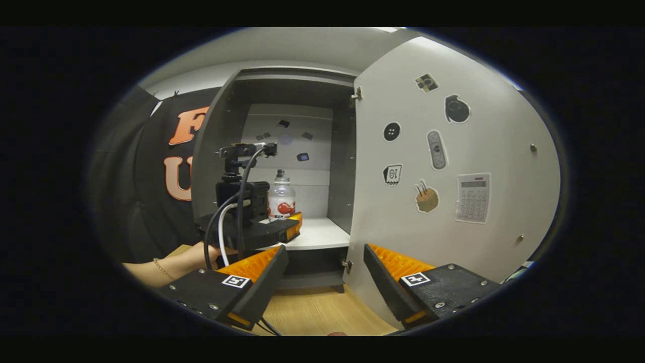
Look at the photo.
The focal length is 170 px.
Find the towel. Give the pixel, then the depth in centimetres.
I don't see the towel anywhere in the frame.
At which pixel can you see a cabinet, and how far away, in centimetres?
(220, 142), 37.6 cm
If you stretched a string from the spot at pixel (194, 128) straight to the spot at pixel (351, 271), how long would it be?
I get 109.9 cm.
